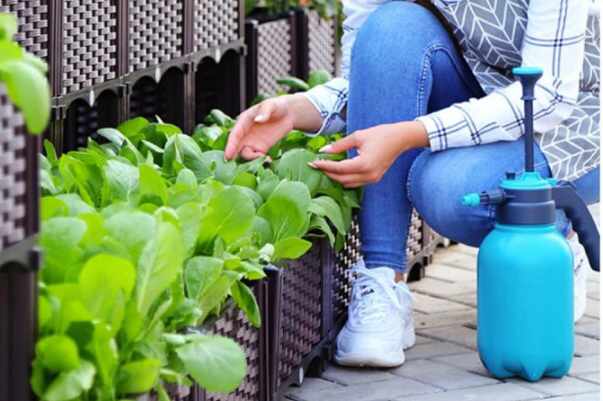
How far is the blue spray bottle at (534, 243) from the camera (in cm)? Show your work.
Endpoints: (516, 68), (546, 377)
Real size: about 39.1 cm
Size in the image = sqrt((546 - 516)^2 + (377 - 68)^2) = 310 px
Focal length: about 2200 px
Distance = focal length * real size / size in the image = 2200 * 39.1 / 310 = 277.5 cm
